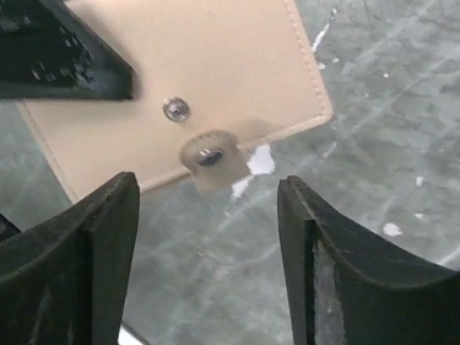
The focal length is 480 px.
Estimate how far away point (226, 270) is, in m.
0.278
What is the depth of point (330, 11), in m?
0.277
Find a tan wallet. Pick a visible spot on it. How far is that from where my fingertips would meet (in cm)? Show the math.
Where the fingertips would meet: at (216, 181), depth ~ 14.9 cm
Tan wallet: at (205, 22), depth ~ 16.2 cm
Forward = object depth - fingertip depth = 16.2 - 14.9 = 1.3 cm
Right of the fingertips ~ -0.4 cm
Down from the fingertips ~ -5.2 cm
Distance = sqrt(forward**2 + right**2 + down**2) = sqrt(1.3**2 + (-0.4)**2 + (-5.2)**2) = 5.4 cm
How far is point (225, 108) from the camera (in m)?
0.172
